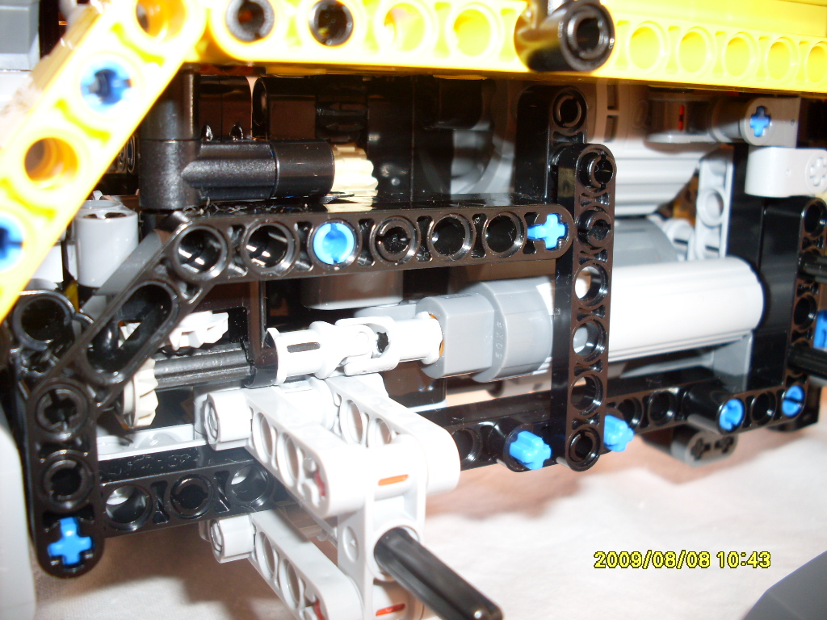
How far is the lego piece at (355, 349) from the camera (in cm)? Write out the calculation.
Edge pixels: (276, 354), (442, 336)
Actual size ≈ 2.3 cm
Size in pixels = √((442 − 276)² + (354 − 336)²) = 167 px
Focal length ≈ 910 px
Depth = focal length × actual size / size in pixels = 910 × 2.3 / 167 = 12.5 cm
